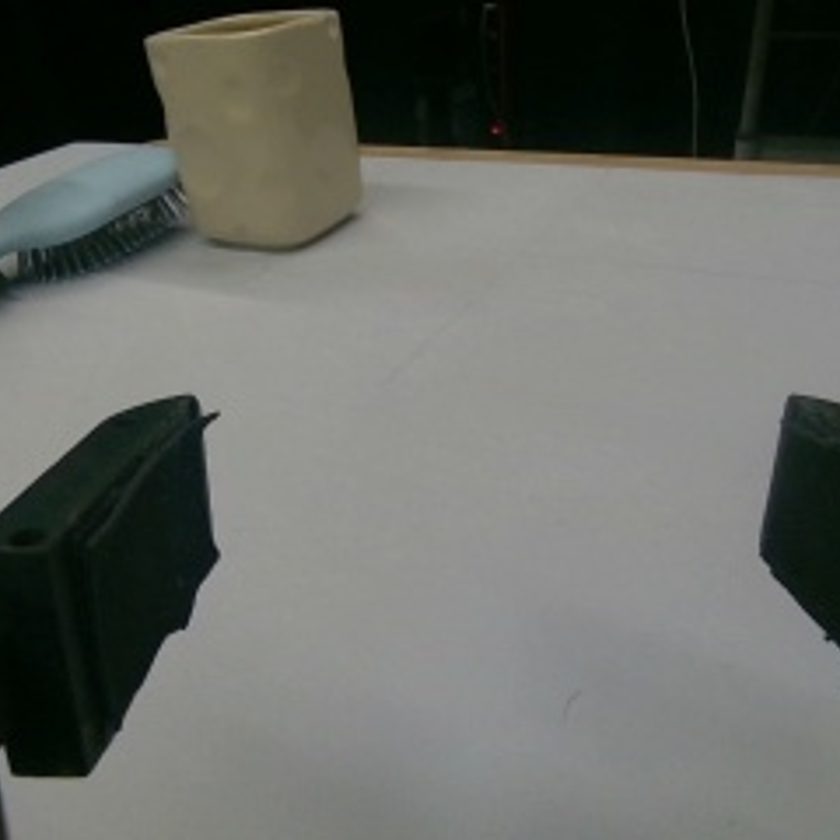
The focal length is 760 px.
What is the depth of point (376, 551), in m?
0.208
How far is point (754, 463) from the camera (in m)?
0.223
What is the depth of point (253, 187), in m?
0.387
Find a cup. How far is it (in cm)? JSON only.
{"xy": [250, 68], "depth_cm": 35.4}
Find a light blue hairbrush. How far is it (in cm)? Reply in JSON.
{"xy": [99, 211], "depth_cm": 39.7}
